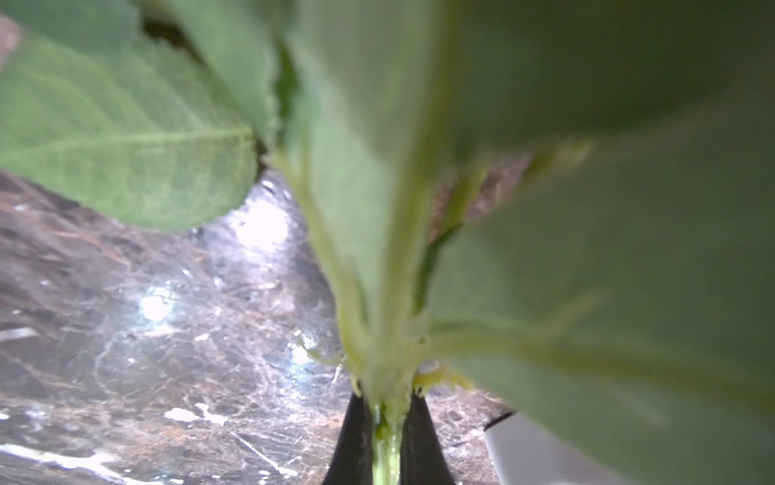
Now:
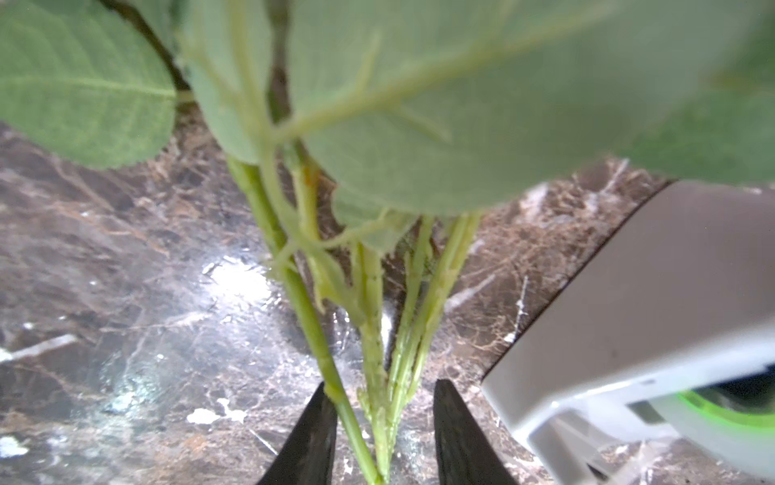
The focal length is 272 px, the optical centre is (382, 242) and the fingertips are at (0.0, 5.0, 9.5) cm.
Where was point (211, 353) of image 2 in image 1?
[187, 365]
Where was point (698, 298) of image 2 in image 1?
out of view
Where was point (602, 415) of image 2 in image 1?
out of view
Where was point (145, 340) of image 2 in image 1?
[112, 344]
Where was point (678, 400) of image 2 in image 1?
out of view
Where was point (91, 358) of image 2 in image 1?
[56, 352]
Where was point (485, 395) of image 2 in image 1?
[486, 441]
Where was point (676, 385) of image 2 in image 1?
out of view
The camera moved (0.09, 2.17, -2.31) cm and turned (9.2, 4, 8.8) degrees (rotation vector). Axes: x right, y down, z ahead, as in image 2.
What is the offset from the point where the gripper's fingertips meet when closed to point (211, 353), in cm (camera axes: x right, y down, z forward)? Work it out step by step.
In image 1: (187, 365)
Lens distortion: small
Without the rotation = (187, 365) rotated by (-9.2, -4, -8.8) degrees = (162, 468)
Shift in y = 468 − 353 = 115 px
Pixels from centre = 468 − 242 = 226 px
Depth = (focal length × move down − pixels from centre × move ahead) ÷ shift = (272 × 2.17 − 226 × (-2.31)) ÷ 115 = (590.24 − (-522.06)) ÷ 115 = 1112.3 ÷ 115 = 9.7 cm
Right of the camera ≈ -6.1 cm
Down from the camera ≈ 3.7 cm
From the fingertips = (right, down, depth) − fingertips = (-6.1, 3.7, 9.7) − (0.0, 5.0, 9.5) = (-6.1, -1.3, 0.2) cm
Would the fingertips close on that exact spot? no
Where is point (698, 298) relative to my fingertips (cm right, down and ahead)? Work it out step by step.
In image 1: out of view, so can't triangulate
Depth ≈ 8.2 cm
Right of the camera = (x − centre x) × depth ÷ focal length = (698 − 382) × 8.2 ÷ 272 = 9.5 cm
Down from the camera = (y − centre y) × depth ÷ focal length = (298 − 242) × 8.2 ÷ 272 = 1.7 cm
From the fingertips = (right, down, depth) − fingertips = (9.5, 1.7, 8.2) − (0.0, 5.0, 9.5) = (9.5, -3.3, -1.3) cm
Would the fingertips close on that exact spot? no
